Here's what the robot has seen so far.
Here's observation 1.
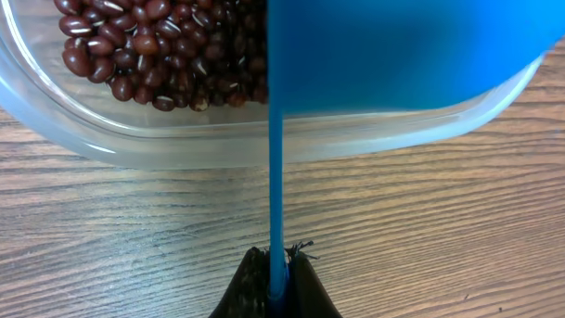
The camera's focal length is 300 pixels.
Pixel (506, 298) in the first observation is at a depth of 10 inches.
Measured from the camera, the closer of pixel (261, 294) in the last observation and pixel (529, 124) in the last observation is pixel (261, 294) in the last observation.
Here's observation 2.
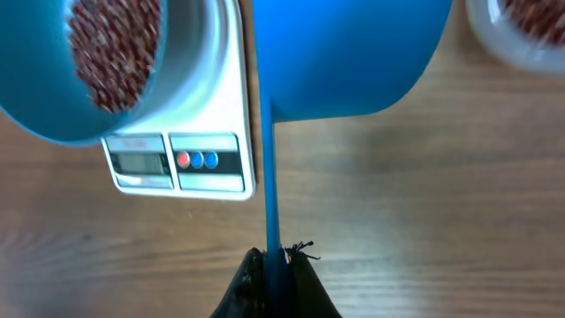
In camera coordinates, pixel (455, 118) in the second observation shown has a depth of 9 inches.
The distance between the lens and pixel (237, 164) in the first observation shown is 6 inches.
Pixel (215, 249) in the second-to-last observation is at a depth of 6 inches.
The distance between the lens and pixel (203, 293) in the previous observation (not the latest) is 7 inches.
